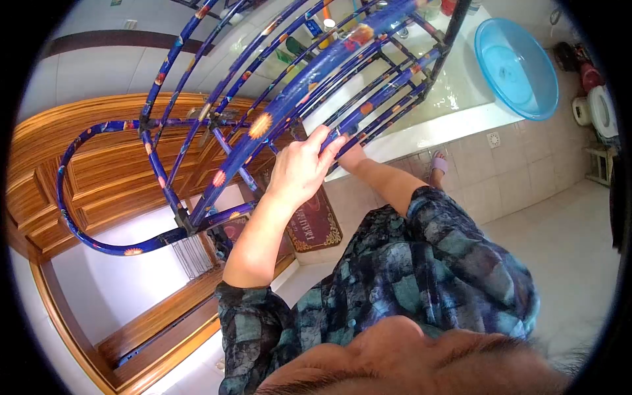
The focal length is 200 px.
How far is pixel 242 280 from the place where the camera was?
11.81 inches

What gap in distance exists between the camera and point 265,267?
1.025ft

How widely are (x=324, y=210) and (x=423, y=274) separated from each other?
1.391 meters

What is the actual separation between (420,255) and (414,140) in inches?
16.97

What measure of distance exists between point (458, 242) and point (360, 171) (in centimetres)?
33.6

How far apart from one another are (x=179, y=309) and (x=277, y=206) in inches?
85.42

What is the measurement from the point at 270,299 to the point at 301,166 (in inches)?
8.73

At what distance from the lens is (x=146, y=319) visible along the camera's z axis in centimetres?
134.4

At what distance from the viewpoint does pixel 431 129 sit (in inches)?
20.09

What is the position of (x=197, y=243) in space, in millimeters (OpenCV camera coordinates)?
(-1558, 534, 2269)

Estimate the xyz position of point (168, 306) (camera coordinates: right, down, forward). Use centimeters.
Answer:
(-163.3, 114.2, 154.3)

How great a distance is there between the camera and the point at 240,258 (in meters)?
0.293

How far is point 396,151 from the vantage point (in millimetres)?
553

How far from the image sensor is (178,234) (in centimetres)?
18.6

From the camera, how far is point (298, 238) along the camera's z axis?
1707 mm

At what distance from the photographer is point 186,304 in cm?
159.6

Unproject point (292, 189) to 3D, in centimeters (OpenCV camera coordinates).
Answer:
(-3.3, -1.6, 27.1)
